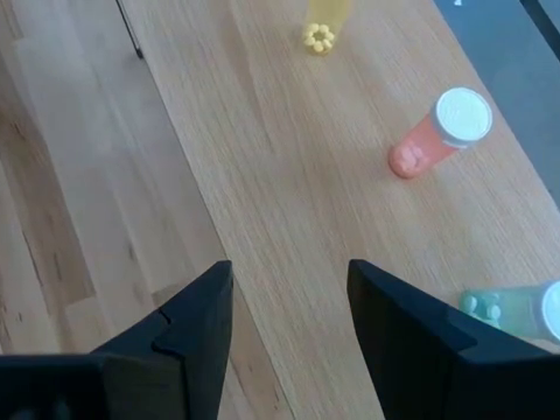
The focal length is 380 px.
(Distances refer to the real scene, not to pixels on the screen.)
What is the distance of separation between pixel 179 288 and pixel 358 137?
0.211 m

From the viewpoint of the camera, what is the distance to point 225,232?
0.211 metres

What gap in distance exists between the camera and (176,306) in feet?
0.246

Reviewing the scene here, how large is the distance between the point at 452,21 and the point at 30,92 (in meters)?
1.599

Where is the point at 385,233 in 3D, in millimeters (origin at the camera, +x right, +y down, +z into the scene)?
(61, 14, 223)

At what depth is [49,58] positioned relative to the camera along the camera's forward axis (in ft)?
1.239

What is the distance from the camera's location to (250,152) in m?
0.224

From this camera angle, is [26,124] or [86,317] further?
[26,124]

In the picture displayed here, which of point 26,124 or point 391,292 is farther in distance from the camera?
point 26,124

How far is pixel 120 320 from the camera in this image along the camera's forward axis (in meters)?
0.328

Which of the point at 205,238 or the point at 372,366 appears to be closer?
the point at 372,366

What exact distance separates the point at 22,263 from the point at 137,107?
0.596ft

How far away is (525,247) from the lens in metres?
0.230

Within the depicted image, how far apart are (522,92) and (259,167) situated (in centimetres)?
161.0

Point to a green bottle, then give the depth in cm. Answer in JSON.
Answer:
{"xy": [533, 314], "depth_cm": 16.3}

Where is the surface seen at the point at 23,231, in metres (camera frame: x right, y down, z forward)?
(-0.236, 0.020, 0.335)

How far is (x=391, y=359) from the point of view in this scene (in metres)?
0.081

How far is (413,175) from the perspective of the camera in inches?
8.94

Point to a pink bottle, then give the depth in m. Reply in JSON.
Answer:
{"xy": [440, 132], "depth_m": 0.175}
